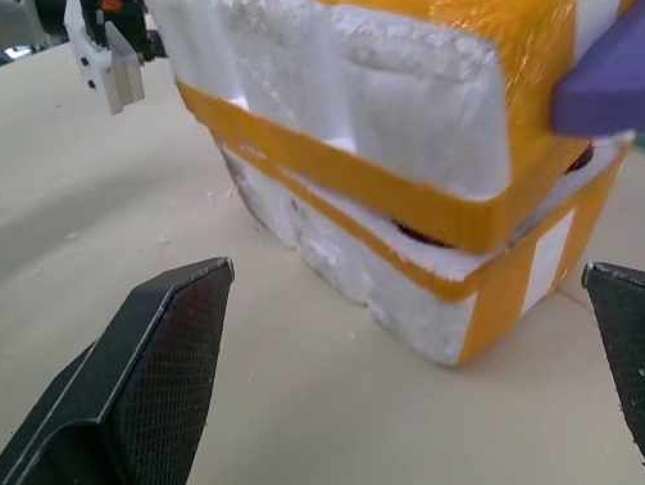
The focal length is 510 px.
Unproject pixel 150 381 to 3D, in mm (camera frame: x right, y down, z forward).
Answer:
(-22, 18, 65)

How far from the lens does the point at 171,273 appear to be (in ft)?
0.29

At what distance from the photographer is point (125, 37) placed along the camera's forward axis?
354 millimetres

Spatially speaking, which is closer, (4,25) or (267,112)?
(267,112)

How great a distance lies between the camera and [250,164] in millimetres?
346

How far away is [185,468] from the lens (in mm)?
75

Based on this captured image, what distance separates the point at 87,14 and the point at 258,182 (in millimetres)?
154

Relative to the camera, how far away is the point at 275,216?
0.37 metres

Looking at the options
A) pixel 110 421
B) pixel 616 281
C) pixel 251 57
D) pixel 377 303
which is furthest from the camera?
pixel 377 303

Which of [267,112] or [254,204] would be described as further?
[254,204]

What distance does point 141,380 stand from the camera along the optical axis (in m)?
0.06

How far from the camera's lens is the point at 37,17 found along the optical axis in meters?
0.36

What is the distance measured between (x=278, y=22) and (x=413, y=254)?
0.12 meters

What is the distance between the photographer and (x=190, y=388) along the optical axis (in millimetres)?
78

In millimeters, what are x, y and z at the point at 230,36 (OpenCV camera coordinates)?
(-44, -98, 243)

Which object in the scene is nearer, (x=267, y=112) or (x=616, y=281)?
(x=616, y=281)

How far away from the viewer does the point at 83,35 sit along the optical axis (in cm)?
33.6

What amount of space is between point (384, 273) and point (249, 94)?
0.396 ft

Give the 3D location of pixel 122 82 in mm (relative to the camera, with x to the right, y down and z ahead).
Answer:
(-138, -110, 353)

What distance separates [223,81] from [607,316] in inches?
9.42

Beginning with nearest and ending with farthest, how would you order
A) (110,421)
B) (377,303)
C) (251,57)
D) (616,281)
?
(110,421) < (616,281) < (251,57) < (377,303)

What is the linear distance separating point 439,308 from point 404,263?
29 millimetres
